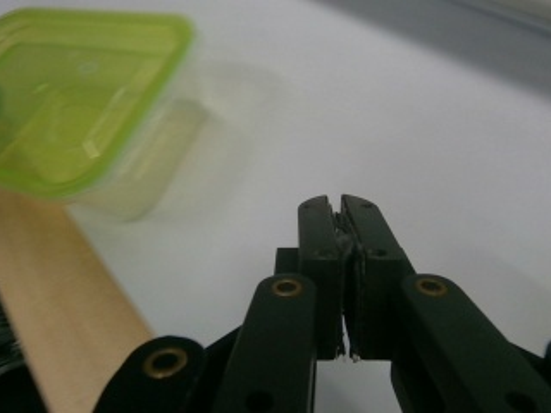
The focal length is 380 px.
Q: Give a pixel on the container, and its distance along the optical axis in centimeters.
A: (59, 104), 24.7 cm
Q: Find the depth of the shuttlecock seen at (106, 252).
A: I can't find the shuttlecock in this picture.
